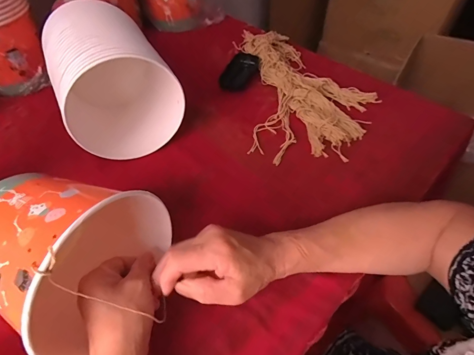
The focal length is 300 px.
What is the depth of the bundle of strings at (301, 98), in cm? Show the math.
Endpoints: (244, 31), (347, 161)
Actual size ≈ 31.4 cm
Apparent size = sqrt((347 - 244)^2 + (161 - 31)^2) = 166 px
Depth = focal length * actual size / apparent size = 300 * 31.4 / 166 = 56.7 cm
